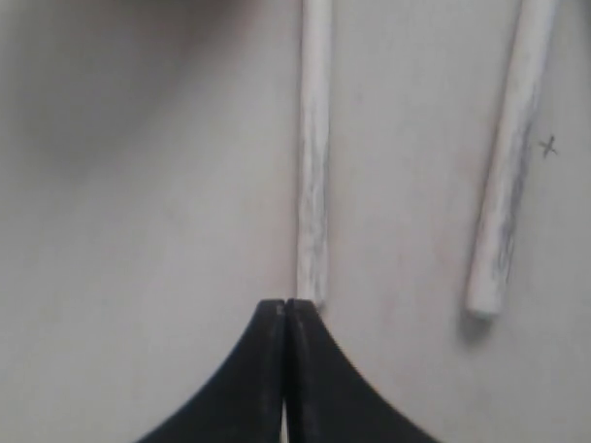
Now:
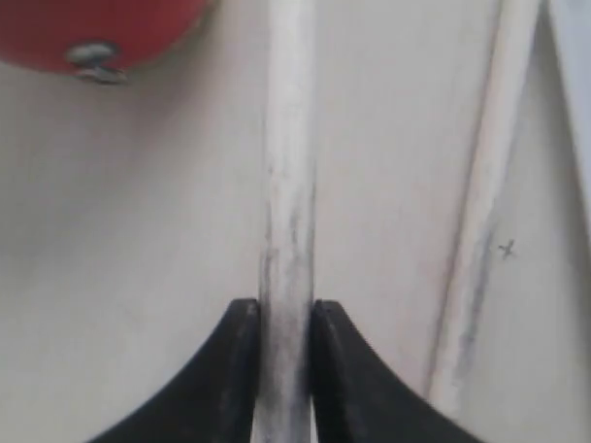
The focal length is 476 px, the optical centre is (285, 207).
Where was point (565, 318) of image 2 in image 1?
out of view
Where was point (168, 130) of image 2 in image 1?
[210, 41]
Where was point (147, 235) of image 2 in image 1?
[191, 141]
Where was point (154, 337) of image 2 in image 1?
[199, 237]
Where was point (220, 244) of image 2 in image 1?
[260, 147]
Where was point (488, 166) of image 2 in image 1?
[527, 55]
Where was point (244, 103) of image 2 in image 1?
[281, 10]
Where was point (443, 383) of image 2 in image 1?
[481, 275]
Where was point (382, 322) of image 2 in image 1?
[419, 216]
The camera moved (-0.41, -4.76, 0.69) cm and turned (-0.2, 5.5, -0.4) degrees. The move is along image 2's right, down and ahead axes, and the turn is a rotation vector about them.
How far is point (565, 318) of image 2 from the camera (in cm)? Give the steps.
Same point in image 1: out of view, so can't triangulate
Depth by eye ≈ 20.6 cm
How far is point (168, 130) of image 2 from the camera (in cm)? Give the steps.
Same point in image 1: (210, 41)
Lens distortion: small
Corrected for the turn = (210, 41) rotated by (0.2, -5.5, 0.4) degrees = (163, 35)
Parallax in y = 35 - 130 = -95 px
Pixels from centre = 35 - 207 = -172 px
Depth = (focal length · move down - pixels from centre · move ahead) / parallax = (476 · (-4.76) - (-172) · 0.69) / (-95) = (-2265.76 - (-118.68)) / (-95) = -2147.08 / (-95) = 22.6 cm
